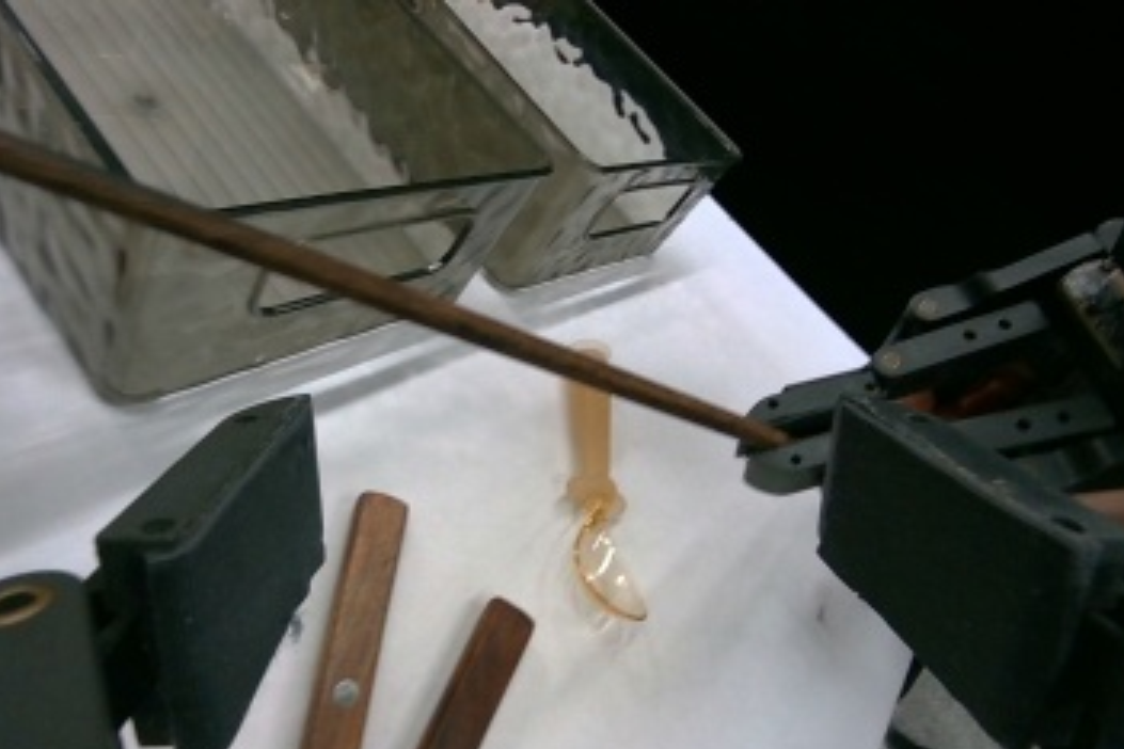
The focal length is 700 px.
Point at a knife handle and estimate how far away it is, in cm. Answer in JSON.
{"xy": [465, 702], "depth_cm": 18.9}
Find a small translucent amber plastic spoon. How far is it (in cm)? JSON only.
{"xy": [590, 488], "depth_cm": 26.7}
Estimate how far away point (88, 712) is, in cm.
5.0
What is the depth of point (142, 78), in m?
0.28
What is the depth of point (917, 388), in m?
0.20
